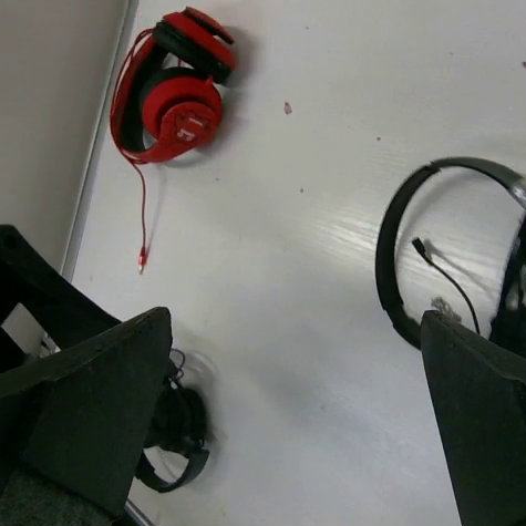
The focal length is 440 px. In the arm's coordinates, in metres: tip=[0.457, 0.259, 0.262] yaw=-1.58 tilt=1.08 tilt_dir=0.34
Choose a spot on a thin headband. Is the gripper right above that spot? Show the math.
Thin headband: pixel (390, 257)
Where the gripper would land: (468, 312)
Gap right in the image ≈ -0.060 m
Gap up in the image ≈ 0.046 m
Image right, in the arm's axes = (cos(yaw), sin(yaw)) = (cos(-1.58), sin(-1.58)) = (-0.009, -1.000)
Image up, in the arm's axes = (-sin(yaw), cos(yaw)) = (1.000, -0.009)
Move = gap right × image right + gap up × image up = -0.060 × (-0.009, -1.000) + 0.046 × (1.000, -0.009) = (0.047, 0.060) m
Goal = tip + move = (0.457, 0.259) + (0.047, 0.060) = (0.504, 0.319) m
Distance to move = √(0.047² + 0.060²) = 0.076 m
Lined up (within 0.02 m)? 0.076 ≥ 0.02, so no
